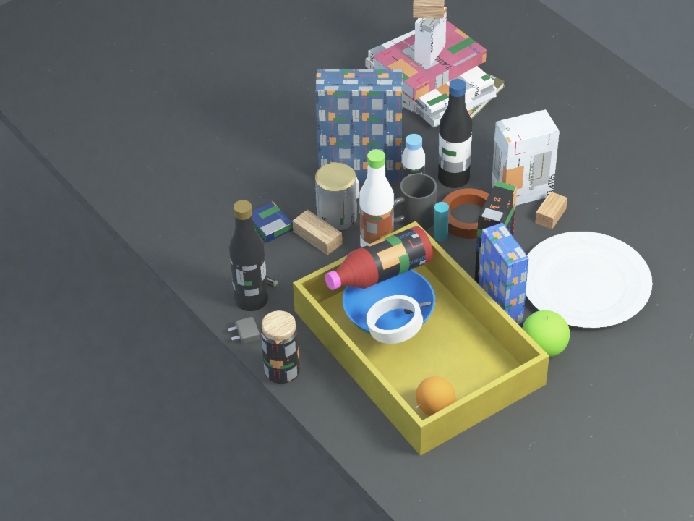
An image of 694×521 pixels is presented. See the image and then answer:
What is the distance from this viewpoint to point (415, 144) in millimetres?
2911

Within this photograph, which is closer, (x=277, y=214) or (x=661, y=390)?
(x=661, y=390)

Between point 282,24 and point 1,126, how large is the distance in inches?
47.46

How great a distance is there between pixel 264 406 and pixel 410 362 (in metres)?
0.94

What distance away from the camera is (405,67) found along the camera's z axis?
3.14m

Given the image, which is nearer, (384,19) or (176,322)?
(384,19)

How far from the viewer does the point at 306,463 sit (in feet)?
11.49

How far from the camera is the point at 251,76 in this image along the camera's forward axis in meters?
3.26

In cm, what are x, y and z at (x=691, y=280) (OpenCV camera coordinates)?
(61.4, 3.5, 285.4)

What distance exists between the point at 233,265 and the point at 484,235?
43.5 cm

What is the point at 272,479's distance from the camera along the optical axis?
136.86 inches

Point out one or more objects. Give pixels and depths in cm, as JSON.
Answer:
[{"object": "box", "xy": [360, 119], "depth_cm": 292.5}]

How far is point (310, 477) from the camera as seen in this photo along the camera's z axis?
3477 millimetres

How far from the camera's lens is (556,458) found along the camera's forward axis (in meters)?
2.59

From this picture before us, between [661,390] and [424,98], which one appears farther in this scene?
[424,98]

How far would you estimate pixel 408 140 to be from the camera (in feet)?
9.58

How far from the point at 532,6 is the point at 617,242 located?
0.72 metres

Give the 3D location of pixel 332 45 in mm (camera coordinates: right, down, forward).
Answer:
(-31, -444, 3322)
